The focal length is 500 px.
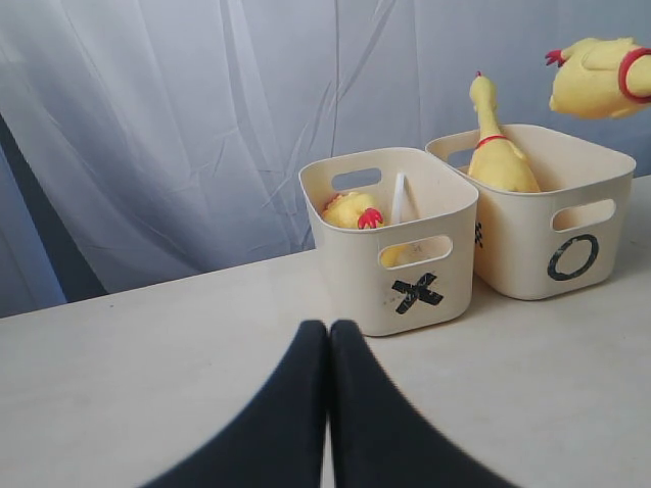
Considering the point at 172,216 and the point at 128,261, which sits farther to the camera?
the point at 128,261

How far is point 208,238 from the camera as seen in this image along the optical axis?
950 millimetres

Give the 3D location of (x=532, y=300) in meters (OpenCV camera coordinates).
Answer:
(0.242, 0.066, 0.596)

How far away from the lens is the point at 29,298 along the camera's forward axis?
106.3 cm

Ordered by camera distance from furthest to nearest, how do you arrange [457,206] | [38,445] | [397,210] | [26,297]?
[26,297]
[397,210]
[457,206]
[38,445]

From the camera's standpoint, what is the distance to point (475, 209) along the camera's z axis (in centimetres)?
52.6

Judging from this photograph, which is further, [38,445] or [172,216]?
[172,216]

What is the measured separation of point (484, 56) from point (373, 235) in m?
0.522

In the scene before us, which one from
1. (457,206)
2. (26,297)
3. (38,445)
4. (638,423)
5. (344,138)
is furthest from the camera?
(26,297)

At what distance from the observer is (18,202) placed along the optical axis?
0.949m

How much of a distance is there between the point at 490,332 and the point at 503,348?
29 millimetres

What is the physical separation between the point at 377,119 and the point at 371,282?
42.2cm

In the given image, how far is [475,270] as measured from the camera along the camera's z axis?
0.648 meters

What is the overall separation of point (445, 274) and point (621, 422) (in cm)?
20.0

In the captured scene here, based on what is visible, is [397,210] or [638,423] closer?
[638,423]

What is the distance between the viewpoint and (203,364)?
57.3 centimetres

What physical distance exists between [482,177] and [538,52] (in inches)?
14.96

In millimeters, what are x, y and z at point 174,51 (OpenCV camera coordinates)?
(-230, -293, 758)

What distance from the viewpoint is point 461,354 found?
0.535 meters

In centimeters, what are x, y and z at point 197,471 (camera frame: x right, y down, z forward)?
(-1.5, 2.7, 6.3)

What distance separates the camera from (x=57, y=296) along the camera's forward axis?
3.493ft

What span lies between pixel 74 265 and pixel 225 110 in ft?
1.587

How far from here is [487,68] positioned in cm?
86.2
